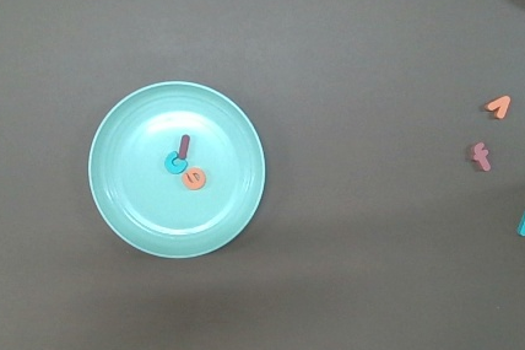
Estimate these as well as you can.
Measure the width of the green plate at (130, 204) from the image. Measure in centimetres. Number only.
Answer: 19.7
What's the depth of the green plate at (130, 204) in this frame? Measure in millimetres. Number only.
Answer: 550
